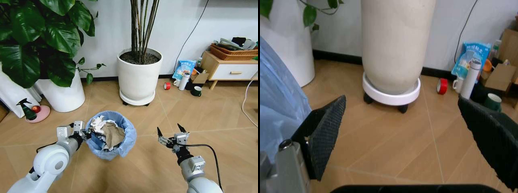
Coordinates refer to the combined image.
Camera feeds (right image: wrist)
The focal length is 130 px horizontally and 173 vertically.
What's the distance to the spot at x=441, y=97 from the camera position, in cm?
98.0 centimetres, roughly.

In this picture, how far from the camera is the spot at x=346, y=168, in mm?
The spot at x=346, y=168 sits about 541 millimetres away.

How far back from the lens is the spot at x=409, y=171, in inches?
Roughly 21.9 inches from the viewpoint.

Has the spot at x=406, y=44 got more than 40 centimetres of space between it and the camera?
yes

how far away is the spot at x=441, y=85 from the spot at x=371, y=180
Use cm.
72.3 centimetres or so.

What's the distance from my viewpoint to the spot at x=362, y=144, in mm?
629 millimetres, roughly.

